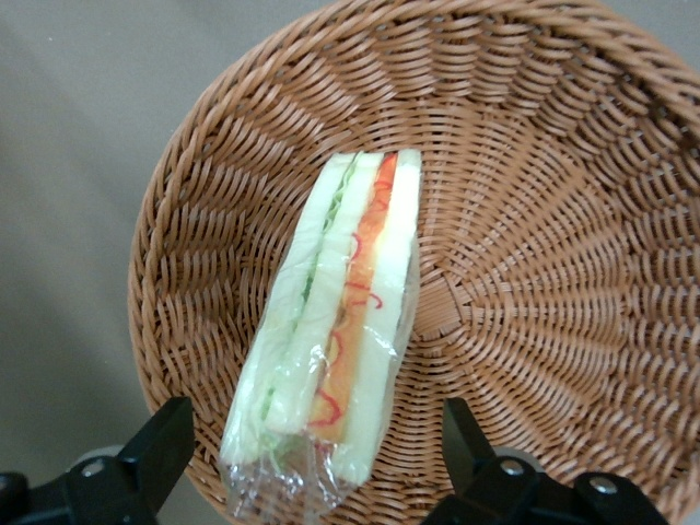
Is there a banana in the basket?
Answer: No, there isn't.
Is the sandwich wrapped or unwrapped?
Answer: It is wrapped in clear plastic.
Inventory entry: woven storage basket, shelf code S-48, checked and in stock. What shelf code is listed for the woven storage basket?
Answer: S-48
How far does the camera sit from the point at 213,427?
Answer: ~22.6cm
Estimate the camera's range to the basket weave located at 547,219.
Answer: ~21.9cm
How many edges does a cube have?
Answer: A cube has twelve edges.
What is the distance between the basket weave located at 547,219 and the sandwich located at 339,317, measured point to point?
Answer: ~13.3cm
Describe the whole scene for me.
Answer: A sandwich in clear plastic lies in a round, brown woven basket on a plain grey surface. The sandwich has white bread with green and orange layers between the slices. Two black gripper fingers reach in from the bottom of the view.
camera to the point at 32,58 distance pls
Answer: ~24.1cm
